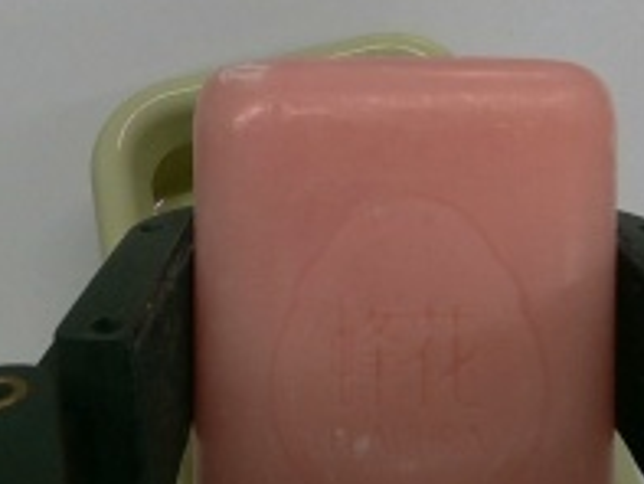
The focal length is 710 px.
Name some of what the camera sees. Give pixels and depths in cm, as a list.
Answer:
- pale yellow-green soap dish (135, 138): 14.9 cm

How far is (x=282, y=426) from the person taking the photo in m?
0.079

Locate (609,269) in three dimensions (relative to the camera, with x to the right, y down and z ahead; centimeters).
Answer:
(3.4, 0.3, 8.4)

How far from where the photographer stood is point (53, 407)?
64 millimetres

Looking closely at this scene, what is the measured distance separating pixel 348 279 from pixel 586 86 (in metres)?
0.036

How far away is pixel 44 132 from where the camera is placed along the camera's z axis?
186 mm

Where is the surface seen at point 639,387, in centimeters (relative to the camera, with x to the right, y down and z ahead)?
(3.7, 1.7, 8.3)

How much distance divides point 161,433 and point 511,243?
1.71 inches

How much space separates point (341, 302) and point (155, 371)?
0.070 feet

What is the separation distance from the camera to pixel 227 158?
0.081m

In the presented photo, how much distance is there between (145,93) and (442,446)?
4.10 inches

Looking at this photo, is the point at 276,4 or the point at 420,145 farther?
the point at 276,4

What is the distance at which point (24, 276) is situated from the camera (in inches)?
6.78

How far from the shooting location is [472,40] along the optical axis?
19.5 centimetres

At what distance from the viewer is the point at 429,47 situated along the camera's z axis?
15.6 centimetres

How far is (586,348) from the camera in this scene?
81mm

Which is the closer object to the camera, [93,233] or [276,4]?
[93,233]

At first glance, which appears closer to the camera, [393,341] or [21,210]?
[393,341]
